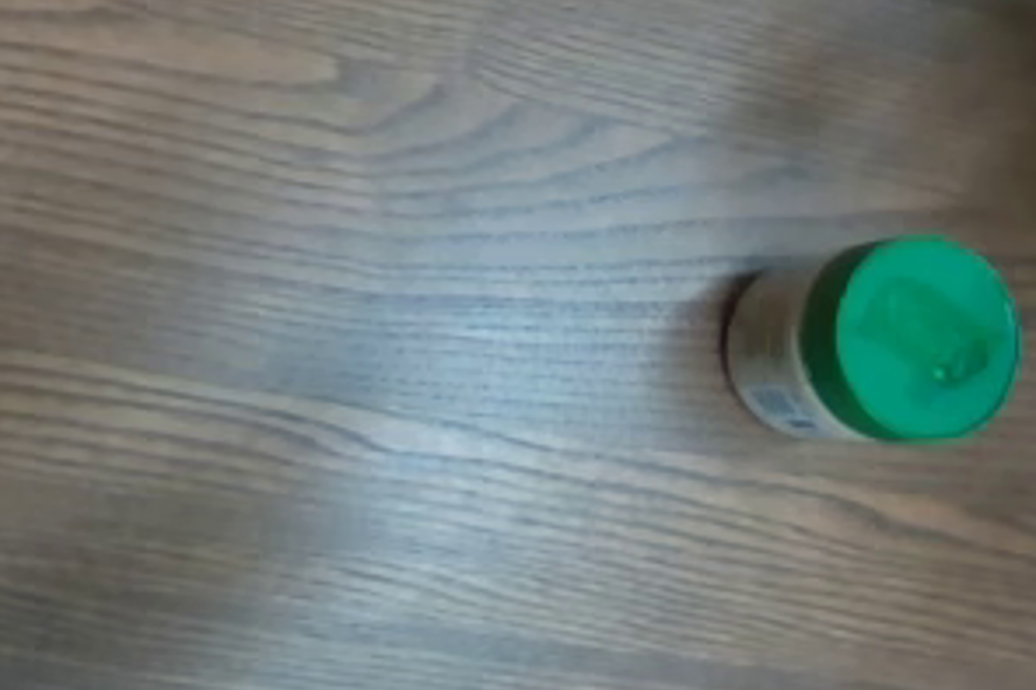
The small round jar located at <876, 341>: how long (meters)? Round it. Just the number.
0.10
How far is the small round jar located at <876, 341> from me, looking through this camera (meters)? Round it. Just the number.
0.35
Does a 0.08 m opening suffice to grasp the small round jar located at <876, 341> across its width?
Yes
